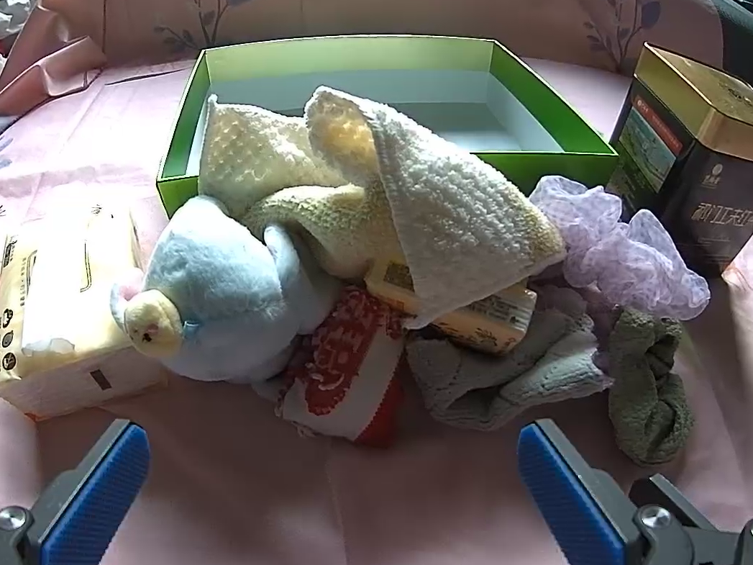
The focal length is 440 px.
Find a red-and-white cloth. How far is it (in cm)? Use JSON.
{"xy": [344, 368], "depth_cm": 18.8}
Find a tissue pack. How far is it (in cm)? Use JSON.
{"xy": [64, 303], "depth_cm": 18.2}
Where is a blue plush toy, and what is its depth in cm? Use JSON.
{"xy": [215, 303], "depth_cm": 15.3}
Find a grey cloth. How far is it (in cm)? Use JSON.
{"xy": [510, 375], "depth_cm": 19.4}
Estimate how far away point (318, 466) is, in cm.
19.3
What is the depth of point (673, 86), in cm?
18.6
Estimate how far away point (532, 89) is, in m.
0.301
